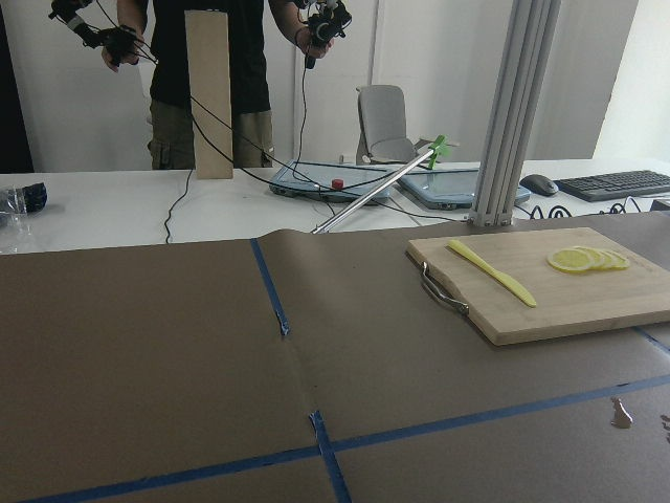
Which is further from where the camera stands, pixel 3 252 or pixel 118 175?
pixel 118 175

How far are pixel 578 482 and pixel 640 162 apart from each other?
169.6 cm

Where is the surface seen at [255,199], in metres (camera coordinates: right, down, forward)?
(-0.190, -0.130, 1.160)

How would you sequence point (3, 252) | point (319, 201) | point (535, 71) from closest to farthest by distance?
point (535, 71)
point (3, 252)
point (319, 201)

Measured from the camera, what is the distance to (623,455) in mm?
396

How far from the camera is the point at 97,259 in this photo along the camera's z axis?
637 millimetres

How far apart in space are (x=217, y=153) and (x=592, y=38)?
205.8 centimetres

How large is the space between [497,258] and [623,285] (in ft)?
0.515

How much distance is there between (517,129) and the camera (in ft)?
2.394

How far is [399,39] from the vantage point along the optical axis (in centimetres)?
256.2

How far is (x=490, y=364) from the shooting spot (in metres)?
0.492

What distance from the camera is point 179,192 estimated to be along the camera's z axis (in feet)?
3.848

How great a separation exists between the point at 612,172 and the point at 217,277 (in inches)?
56.85

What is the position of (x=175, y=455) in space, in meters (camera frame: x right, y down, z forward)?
(-0.122, 0.153, 0.370)

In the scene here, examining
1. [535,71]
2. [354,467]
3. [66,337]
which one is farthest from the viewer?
[535,71]

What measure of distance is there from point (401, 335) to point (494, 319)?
0.346 feet

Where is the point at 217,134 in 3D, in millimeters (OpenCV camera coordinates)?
(-296, -299, 1220)

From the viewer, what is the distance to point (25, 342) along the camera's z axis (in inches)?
18.82

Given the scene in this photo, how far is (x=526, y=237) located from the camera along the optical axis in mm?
744

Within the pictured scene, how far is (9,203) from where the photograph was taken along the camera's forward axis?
2.943ft

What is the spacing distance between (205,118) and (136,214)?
311 millimetres

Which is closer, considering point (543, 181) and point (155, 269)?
point (155, 269)

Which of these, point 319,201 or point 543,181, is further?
point 543,181
